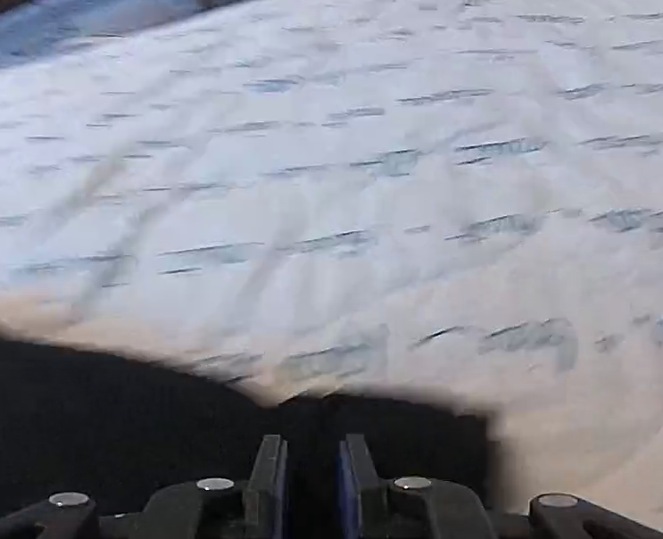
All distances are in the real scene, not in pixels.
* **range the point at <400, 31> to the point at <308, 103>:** 124 mm
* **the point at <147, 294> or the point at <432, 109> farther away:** the point at <432, 109>
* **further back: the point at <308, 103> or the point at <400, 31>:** the point at <400, 31>
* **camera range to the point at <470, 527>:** 83 mm
